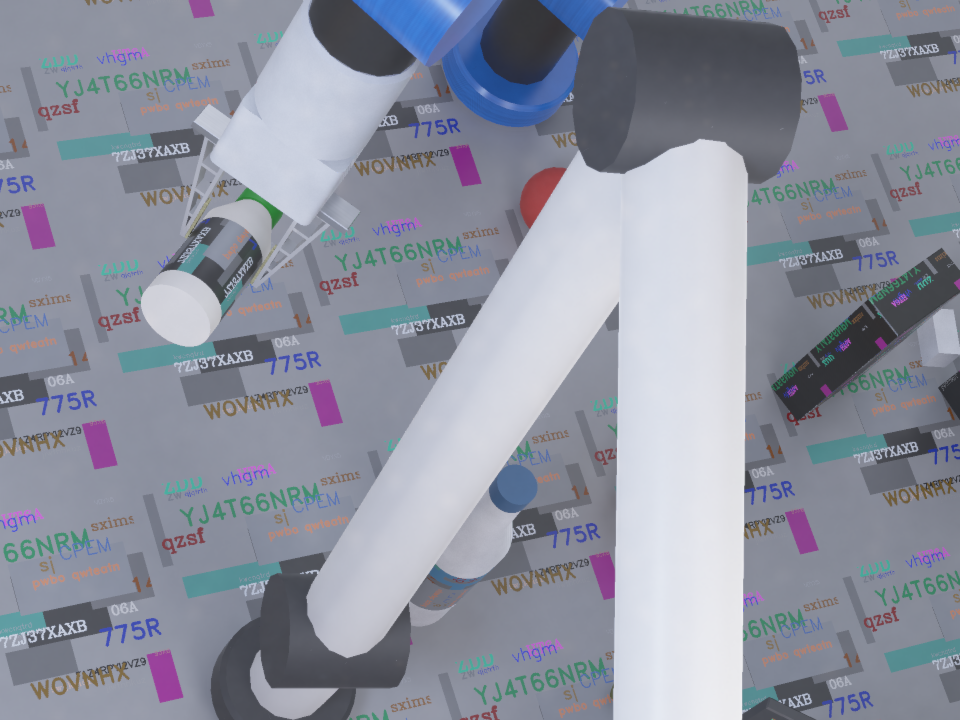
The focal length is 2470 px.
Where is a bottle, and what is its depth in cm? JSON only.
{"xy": [210, 270], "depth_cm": 152.9}
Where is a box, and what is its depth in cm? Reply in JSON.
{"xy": [869, 334], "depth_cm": 196.7}
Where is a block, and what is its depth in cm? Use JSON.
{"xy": [939, 339], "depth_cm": 214.5}
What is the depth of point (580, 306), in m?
1.31
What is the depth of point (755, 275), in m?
2.14
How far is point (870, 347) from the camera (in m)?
1.97
